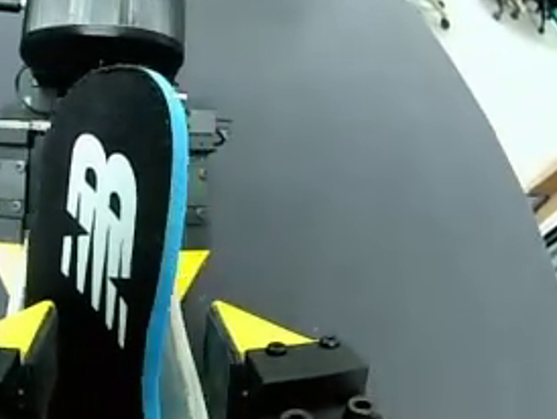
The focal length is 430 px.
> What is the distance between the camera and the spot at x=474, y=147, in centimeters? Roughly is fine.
43
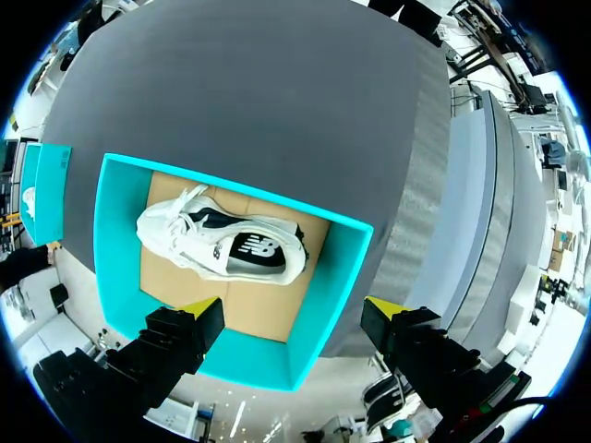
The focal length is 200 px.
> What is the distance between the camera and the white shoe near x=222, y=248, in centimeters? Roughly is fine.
22
